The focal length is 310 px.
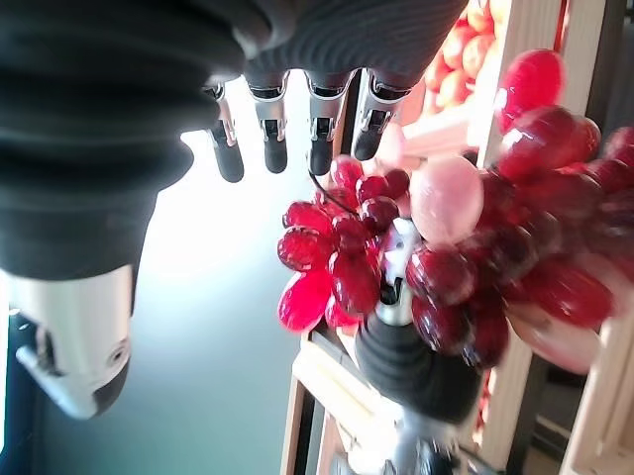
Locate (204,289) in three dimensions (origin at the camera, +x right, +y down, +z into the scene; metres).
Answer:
(-0.392, 0.156, 1.300)

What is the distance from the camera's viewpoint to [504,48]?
378 mm

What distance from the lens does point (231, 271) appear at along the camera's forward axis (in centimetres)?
122.9

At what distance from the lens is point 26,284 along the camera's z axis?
0.06m

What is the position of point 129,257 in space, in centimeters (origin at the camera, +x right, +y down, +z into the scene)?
(-3.8, 0.1, 7.1)

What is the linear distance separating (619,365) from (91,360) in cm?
59.9

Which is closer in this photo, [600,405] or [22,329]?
[22,329]

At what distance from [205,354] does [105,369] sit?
1.40 metres

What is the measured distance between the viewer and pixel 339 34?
0.07m

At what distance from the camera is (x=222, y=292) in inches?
49.98

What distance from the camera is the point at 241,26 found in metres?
0.06

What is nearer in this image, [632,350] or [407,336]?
[407,336]

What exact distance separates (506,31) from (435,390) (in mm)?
421

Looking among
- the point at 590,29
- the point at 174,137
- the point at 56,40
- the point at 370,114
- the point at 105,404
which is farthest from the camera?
the point at 590,29

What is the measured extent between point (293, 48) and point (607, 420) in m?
0.62

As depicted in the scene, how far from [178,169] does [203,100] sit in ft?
0.05

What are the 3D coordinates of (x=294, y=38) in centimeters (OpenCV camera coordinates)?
(-0.1, -4.8, 7.2)

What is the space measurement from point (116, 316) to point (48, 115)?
1.80 inches

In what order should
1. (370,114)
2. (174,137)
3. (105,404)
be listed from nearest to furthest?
(174,137)
(105,404)
(370,114)

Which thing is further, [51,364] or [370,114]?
[370,114]

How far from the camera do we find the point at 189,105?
6.1cm

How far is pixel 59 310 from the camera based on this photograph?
0.07 m

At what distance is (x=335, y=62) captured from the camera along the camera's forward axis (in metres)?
0.08
